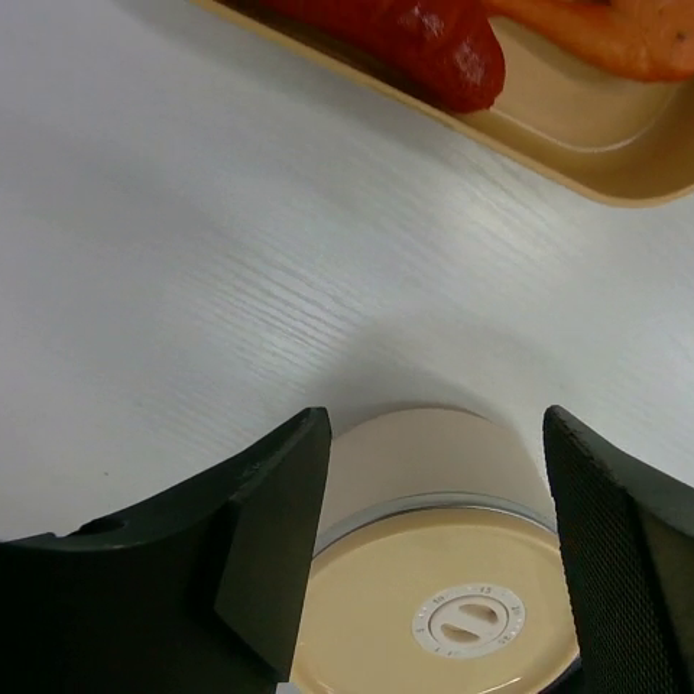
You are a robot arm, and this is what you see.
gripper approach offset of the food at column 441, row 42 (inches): 3.2
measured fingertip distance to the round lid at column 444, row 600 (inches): 3.4
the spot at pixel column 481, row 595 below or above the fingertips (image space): below
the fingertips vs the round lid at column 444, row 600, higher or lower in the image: higher
